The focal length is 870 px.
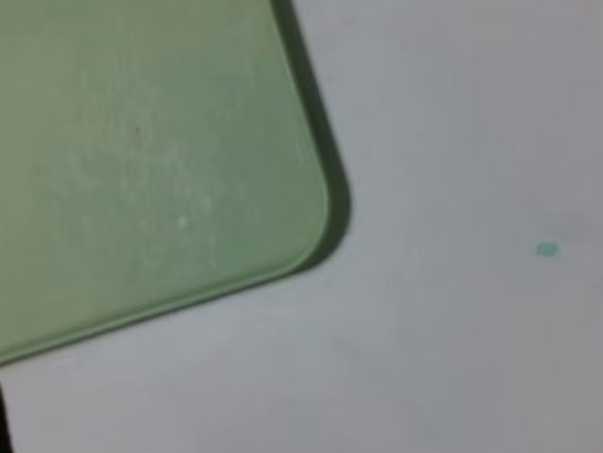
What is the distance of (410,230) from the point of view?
38.6 cm

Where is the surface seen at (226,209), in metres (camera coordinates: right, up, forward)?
(-0.035, 0.008, 0.410)

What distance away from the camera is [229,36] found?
16.01 inches

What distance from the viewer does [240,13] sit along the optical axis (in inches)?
15.93

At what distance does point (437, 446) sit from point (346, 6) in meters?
0.201

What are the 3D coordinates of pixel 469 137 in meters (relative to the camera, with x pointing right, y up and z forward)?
(0.073, 0.039, 0.378)

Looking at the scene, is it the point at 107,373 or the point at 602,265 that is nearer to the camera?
the point at 602,265

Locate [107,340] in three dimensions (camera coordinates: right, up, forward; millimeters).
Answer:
(-95, -56, 432)

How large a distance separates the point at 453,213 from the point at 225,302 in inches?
4.56

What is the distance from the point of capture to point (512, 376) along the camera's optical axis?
375 millimetres

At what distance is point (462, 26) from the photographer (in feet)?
1.239

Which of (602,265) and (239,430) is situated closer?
(602,265)

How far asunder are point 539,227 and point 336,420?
12.6 cm

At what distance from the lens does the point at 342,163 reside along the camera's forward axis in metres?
0.395

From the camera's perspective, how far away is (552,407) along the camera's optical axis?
1.217 feet

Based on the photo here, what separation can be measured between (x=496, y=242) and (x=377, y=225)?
0.053m

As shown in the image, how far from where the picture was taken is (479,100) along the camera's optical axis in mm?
376

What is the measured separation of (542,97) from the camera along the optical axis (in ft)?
1.210

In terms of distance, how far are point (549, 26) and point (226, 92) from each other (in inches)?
5.82

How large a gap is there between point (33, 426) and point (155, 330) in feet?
0.274

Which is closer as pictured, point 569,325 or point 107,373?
point 569,325
